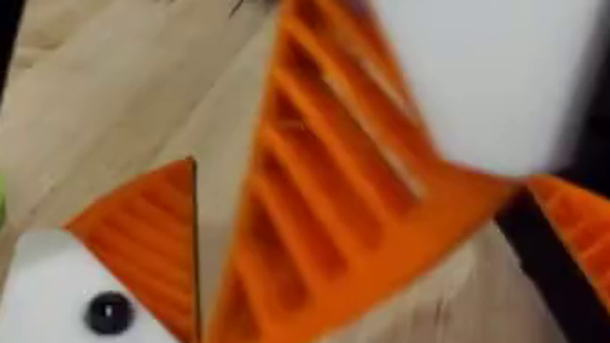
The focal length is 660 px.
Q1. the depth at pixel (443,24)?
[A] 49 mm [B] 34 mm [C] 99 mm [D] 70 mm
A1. [C]

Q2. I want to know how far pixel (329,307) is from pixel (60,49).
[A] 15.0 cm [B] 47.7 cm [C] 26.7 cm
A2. [B]

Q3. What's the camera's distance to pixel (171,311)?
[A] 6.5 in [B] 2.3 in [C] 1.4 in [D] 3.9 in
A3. [A]

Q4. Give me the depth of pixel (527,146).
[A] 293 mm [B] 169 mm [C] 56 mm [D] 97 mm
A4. [D]

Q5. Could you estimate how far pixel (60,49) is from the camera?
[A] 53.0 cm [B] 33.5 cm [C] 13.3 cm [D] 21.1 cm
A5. [A]

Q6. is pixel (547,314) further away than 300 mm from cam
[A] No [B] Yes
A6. [B]

